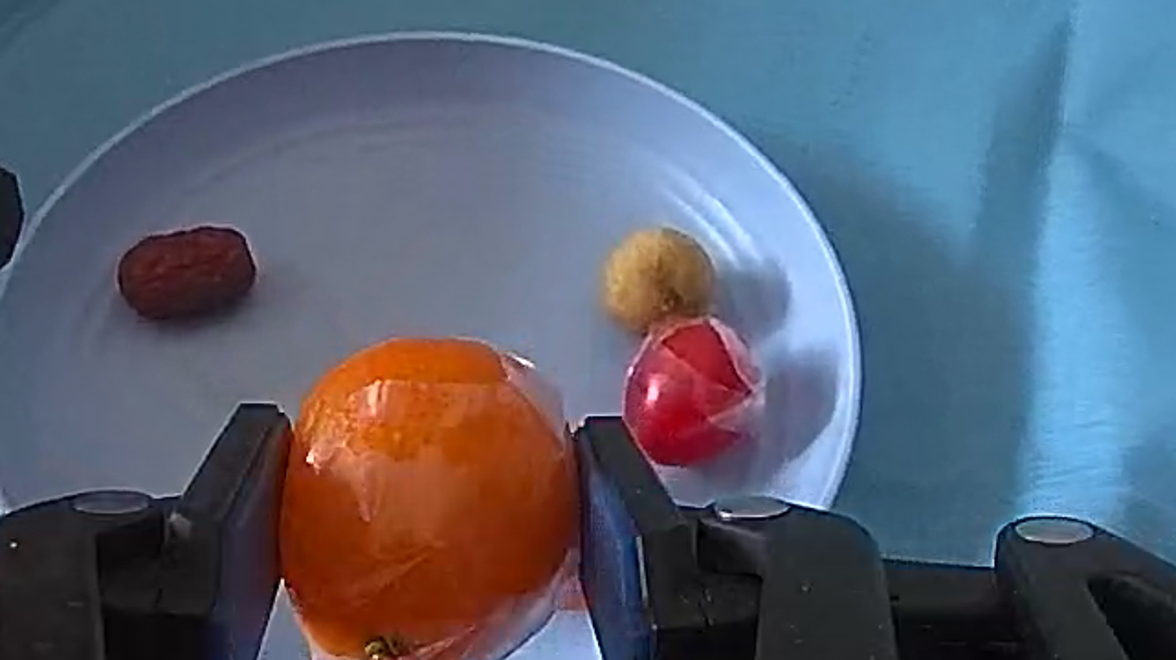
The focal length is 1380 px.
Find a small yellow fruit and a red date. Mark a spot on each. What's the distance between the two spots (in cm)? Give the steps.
Small yellow fruit: pixel (654, 281), depth ≈ 31.4 cm
Red date: pixel (195, 272), depth ≈ 32.7 cm
Gap across the image ≈ 10.8 cm
Depth gap = 32.7 - 31.4 = 1.3 cm
Total distance = √(gap across the image² + depth gap²) = √(10.8² + 1.3²) = 10.9 cm
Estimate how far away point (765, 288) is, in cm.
31.9
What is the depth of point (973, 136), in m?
0.371
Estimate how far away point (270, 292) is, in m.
0.337
